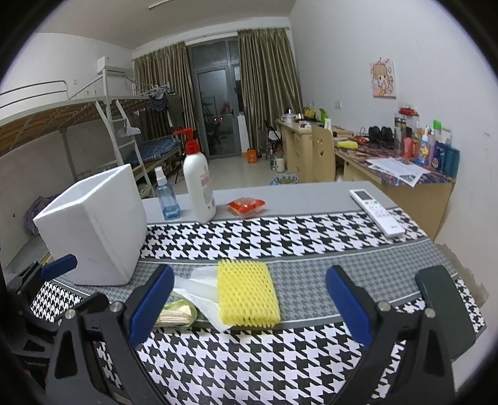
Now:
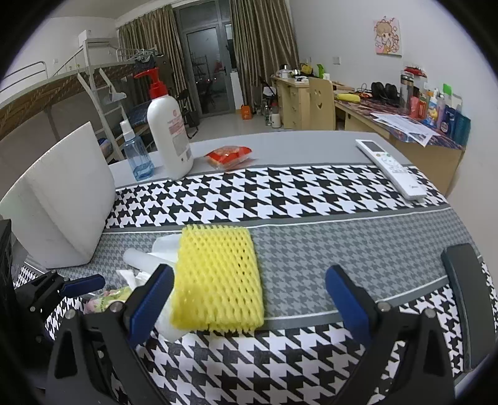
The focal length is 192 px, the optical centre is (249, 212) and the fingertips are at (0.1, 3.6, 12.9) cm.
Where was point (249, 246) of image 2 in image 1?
[267, 274]
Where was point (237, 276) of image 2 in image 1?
[261, 292]
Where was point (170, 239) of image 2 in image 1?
[206, 269]
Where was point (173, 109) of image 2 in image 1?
[204, 165]
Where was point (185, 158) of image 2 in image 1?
[211, 206]
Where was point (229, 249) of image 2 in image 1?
[254, 275]
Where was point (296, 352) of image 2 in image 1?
[302, 343]
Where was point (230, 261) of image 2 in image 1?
[256, 283]
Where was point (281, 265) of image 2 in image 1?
[290, 287]
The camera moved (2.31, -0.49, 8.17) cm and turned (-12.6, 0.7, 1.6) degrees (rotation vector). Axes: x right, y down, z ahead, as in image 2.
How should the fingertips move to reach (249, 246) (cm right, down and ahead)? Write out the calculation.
Same point in image 1: (267, 274)
Lens distortion: too large to triangulate
Depth by eye ~ 17.8 cm
Right of the camera = (x - centre x) * depth / focal length = (249 - 249) * 17.8 / 192 = 0.0 cm
Down from the camera = (y - centre y) * depth / focal length = (246 - 212) * 17.8 / 192 = 3.2 cm
From the fingertips = (right, down, depth) - fingertips = (0.0, 3.2, 17.8) - (0.1, 3.6, 12.9) = (-0.1, -0.4, 4.9) cm
Would the fingertips close on that exact spot? no
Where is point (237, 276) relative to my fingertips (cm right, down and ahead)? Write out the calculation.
Same point in image 1: (261, 292)
Lens distortion: too large to triangulate
Depth by eye ~ 14.3 cm
Right of the camera ~ -1.0 cm
Down from the camera ~ 5.0 cm
From the fingertips = (right, down, depth) - fingertips = (-1.0, 5.0, 14.3) - (0.1, 3.6, 12.9) = (-1.1, 1.4, 1.4) cm
Would the fingertips close on that exact spot? maybe
